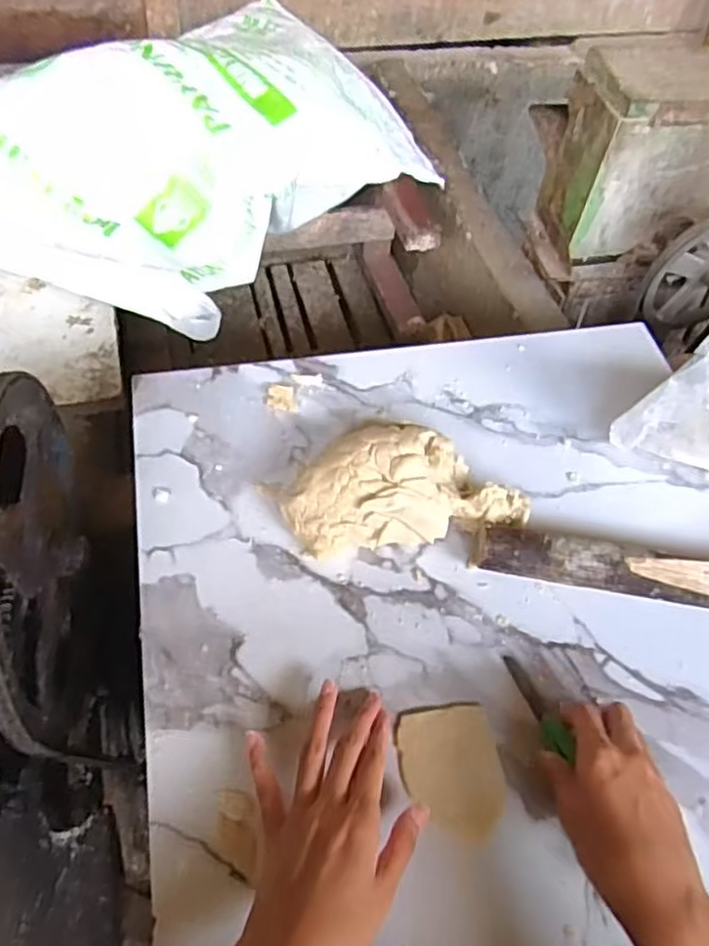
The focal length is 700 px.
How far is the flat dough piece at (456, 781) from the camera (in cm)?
43.9
